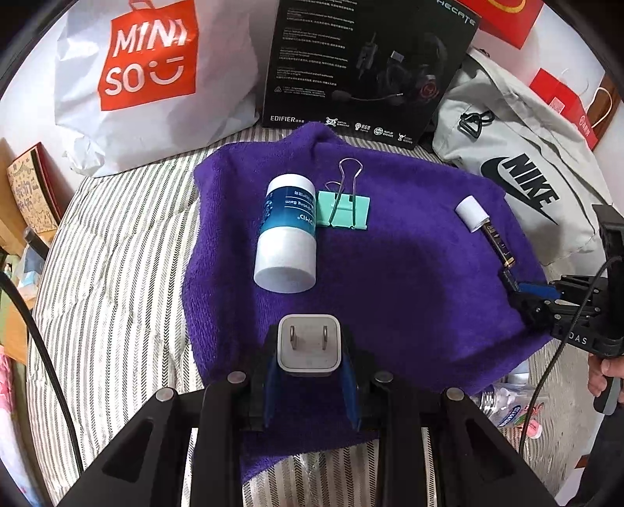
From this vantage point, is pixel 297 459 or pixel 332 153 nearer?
pixel 297 459

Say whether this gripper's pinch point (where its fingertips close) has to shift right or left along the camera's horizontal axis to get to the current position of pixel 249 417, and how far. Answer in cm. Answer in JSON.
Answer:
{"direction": "left", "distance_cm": 1.8}

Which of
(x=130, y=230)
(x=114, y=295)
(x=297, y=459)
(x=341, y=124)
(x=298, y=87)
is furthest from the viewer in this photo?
(x=341, y=124)

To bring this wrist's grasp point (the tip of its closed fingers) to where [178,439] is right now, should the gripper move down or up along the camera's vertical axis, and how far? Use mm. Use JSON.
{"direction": "down", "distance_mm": 17}

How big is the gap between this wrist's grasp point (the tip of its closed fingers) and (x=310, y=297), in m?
0.030

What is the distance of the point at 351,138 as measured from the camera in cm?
26.7

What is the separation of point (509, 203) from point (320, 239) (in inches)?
11.20

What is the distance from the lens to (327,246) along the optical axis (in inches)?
6.90

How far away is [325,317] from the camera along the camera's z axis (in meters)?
0.104

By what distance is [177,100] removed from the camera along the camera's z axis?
0.437ft

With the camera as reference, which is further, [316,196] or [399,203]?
[399,203]

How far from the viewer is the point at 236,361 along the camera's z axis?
107 millimetres

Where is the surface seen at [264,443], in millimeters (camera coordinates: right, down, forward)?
(-24, 96, 106)

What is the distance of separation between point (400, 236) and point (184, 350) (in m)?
0.187

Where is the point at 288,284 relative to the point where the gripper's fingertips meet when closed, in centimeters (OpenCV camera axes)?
(-1.2, -2.7, 0.9)

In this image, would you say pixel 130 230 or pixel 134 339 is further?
pixel 130 230

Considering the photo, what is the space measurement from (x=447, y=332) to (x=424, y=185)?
15.4 centimetres

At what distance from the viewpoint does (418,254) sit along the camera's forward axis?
18.9cm

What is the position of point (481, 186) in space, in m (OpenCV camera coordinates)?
(0.218, -0.106, 0.230)

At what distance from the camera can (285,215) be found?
13.9 centimetres

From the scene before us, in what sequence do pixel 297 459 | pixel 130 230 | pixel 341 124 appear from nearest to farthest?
pixel 297 459
pixel 130 230
pixel 341 124

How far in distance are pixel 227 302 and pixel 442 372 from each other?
15.3cm

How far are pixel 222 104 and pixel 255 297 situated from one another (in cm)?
18.3

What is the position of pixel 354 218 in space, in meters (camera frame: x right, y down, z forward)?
(0.036, -0.041, 0.182)

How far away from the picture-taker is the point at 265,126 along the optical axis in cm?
24.5

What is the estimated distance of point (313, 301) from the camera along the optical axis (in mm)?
154

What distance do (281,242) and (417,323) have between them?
4.44 inches
